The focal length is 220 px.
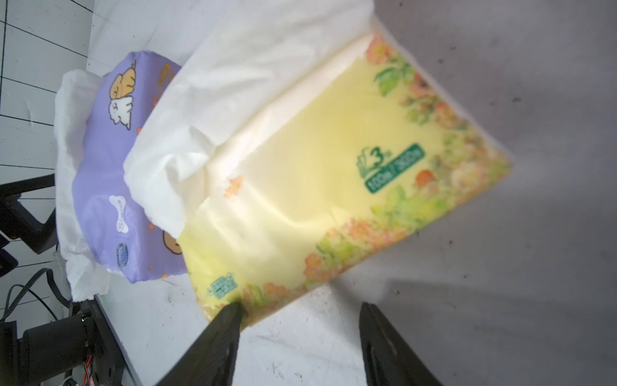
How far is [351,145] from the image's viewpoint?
2.64 inches

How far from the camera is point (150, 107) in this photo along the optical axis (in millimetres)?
126

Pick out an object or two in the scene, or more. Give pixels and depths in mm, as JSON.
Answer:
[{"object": "purple pack", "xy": [110, 187], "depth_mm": 130}, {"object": "yellow pack", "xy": [317, 187], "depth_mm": 74}]

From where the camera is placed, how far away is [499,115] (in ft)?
0.265

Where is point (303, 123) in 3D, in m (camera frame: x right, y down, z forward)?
(0.000, -0.021, 0.071)

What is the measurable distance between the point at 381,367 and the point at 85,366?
1.398ft

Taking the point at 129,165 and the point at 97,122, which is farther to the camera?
the point at 97,122

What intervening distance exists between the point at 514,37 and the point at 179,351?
0.290 metres

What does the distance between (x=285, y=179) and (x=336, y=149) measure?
0.021m

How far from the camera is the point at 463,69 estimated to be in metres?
0.087

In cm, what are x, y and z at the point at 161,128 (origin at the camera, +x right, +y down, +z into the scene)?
(-6.1, -2.6, 9.3)

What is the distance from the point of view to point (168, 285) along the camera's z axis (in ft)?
0.693

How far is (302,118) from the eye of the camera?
0.071 metres

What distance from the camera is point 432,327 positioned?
3.56 inches

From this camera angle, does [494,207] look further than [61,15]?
No

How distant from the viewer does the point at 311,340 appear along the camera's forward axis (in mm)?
121

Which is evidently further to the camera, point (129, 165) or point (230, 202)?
point (129, 165)

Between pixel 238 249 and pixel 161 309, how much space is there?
0.190 m
